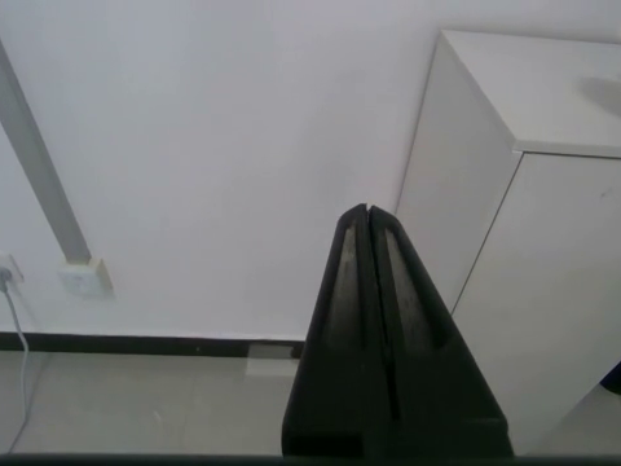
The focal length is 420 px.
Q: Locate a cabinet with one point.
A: <542, 105>
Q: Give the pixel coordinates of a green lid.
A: not in view
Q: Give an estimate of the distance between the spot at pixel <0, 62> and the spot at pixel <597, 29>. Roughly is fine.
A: 688 mm
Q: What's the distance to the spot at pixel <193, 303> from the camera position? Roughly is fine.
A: 800 mm
